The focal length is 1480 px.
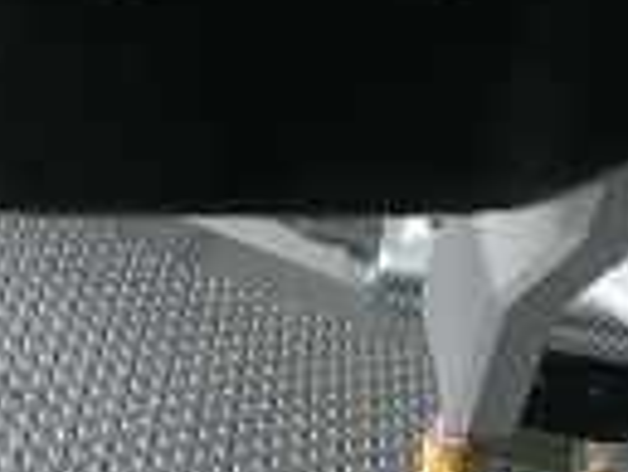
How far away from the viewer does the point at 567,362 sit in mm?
487

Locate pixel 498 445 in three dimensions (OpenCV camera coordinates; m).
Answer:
(0.064, 0.074, 0.533)

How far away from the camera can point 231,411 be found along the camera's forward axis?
30.82 inches

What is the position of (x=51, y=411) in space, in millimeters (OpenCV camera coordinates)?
(-127, 86, 712)

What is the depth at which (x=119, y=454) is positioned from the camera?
2.307ft

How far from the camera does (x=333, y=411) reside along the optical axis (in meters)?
0.828

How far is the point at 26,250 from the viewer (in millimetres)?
842

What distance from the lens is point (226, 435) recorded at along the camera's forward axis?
759mm

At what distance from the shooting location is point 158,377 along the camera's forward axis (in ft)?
2.562

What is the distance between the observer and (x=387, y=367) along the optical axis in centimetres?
90.4

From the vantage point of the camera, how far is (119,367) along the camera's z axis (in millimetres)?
775
